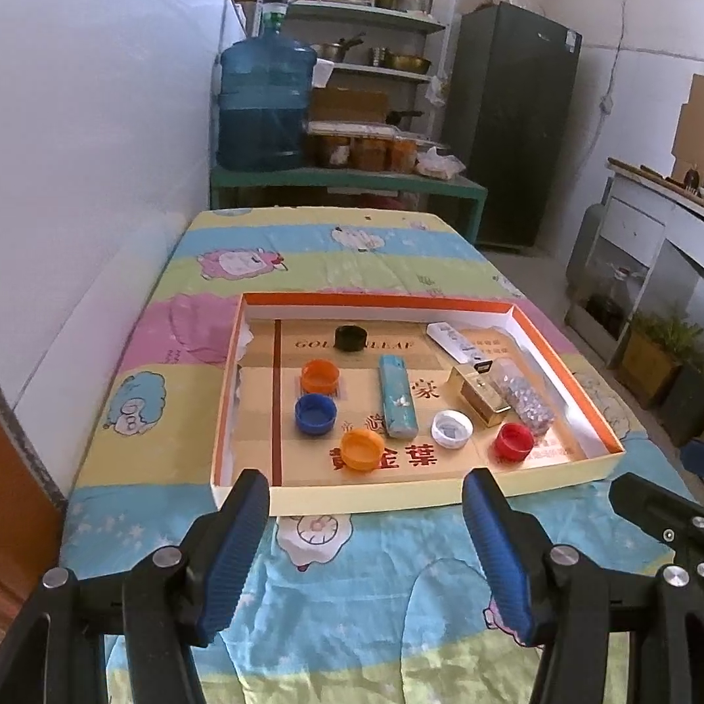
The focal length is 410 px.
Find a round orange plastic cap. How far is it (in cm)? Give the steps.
Location: (360, 444)
Endpoints: (341, 450), (383, 450)
Size in the image = 383 - 341 = 42 px
True size ≈ 2.9 cm
Distance from the camera = focal length × true size / size in the image = 410 × 2.9 / 42 = 28.3 cm
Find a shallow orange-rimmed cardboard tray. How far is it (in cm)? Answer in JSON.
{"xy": [280, 329], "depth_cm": 39.3}
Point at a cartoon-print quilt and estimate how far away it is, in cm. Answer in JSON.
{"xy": [367, 643], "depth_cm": 17.9}
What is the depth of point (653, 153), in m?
1.426
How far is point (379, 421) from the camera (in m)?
0.307
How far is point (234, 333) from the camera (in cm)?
32.6
